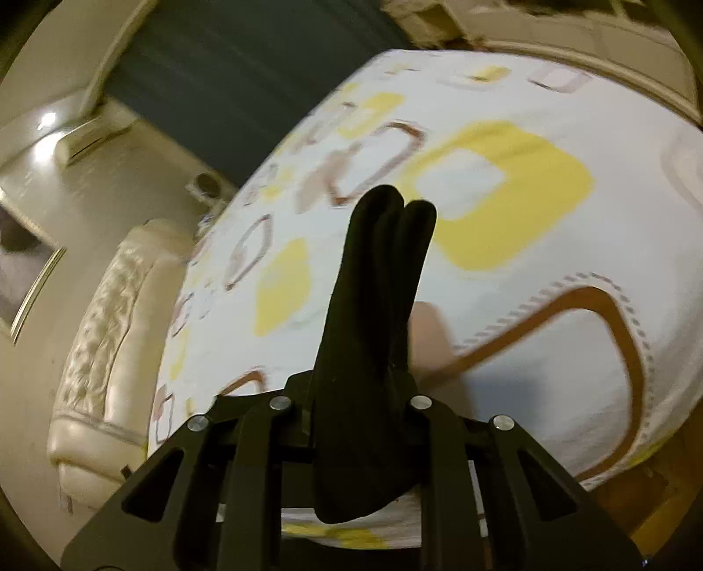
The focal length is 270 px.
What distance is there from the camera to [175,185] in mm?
2511

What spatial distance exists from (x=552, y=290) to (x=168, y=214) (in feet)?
9.713

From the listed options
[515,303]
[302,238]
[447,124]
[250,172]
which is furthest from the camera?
[250,172]

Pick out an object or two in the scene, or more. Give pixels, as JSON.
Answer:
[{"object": "pants", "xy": [373, 307]}]

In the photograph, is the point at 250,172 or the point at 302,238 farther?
the point at 250,172

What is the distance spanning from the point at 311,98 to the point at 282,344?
284.0 cm

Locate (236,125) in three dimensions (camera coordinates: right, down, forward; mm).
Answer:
(-1288, -1764, 2472)

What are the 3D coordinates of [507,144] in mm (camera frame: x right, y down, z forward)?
(218, -194, 298)

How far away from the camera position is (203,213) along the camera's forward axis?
259.3 cm

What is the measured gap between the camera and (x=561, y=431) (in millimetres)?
139

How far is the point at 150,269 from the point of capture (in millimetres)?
1508

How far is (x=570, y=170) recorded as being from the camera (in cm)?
21.6

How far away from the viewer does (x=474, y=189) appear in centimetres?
31.0

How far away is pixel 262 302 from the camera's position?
584 mm

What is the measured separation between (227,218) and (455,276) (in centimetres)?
148.1

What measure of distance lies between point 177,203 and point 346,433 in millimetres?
3129

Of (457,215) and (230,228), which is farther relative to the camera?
(230,228)

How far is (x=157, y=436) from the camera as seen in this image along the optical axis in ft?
2.626
